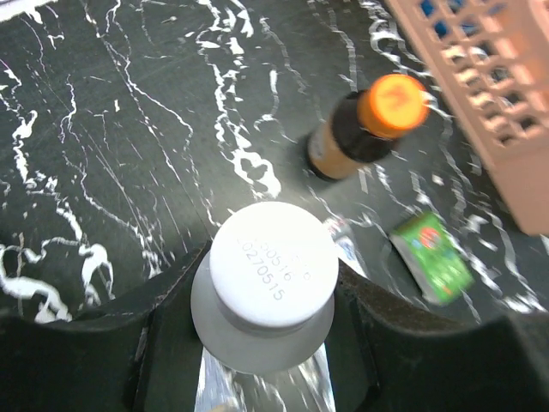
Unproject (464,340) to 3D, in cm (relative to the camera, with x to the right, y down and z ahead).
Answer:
(3.9, 2.6, 6.7)

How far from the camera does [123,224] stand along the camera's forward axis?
23.1cm

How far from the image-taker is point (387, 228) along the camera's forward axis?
0.262 meters

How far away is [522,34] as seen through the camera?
0.210 m

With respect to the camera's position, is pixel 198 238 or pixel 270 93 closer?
pixel 198 238

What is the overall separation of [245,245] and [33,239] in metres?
0.207

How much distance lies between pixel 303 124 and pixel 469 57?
0.435ft

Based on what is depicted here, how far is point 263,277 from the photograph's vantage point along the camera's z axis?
0.247 ft

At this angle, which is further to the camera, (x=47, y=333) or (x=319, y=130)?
(x=319, y=130)

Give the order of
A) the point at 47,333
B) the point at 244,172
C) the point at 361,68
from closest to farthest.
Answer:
the point at 47,333 → the point at 244,172 → the point at 361,68

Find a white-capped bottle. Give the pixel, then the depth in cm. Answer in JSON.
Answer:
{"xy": [271, 257], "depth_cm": 7.8}

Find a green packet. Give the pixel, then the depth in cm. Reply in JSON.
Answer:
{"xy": [431, 259], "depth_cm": 24.3}

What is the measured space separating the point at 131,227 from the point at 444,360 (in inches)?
8.17

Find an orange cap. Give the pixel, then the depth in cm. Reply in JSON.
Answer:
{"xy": [364, 124], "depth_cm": 17.7}

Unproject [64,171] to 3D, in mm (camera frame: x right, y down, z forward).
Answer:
(-139, -25, 229)

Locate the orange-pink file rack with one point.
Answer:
[493,81]

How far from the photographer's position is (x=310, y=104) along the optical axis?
0.263 metres

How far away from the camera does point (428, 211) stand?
0.269m

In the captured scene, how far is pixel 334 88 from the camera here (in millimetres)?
268

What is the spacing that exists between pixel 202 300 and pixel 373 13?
0.932 feet

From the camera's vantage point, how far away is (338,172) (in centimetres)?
23.5
